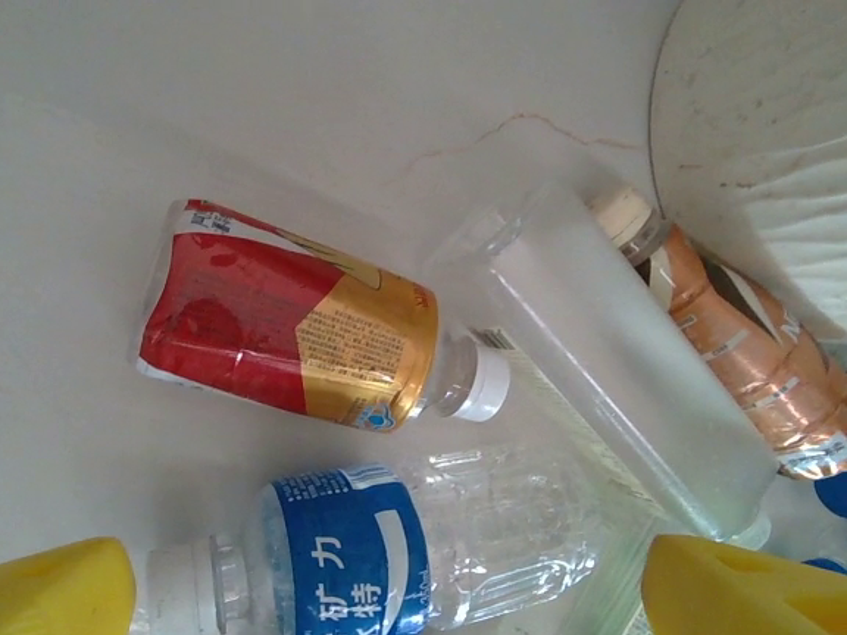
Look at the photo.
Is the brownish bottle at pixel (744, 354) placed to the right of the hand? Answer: yes
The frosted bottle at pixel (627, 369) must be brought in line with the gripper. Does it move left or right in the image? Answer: left
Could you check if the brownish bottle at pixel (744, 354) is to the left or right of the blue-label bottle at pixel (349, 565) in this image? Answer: right
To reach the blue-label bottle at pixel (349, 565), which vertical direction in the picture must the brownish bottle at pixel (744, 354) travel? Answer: down
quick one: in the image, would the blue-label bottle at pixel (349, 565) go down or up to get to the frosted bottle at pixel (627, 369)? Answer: up
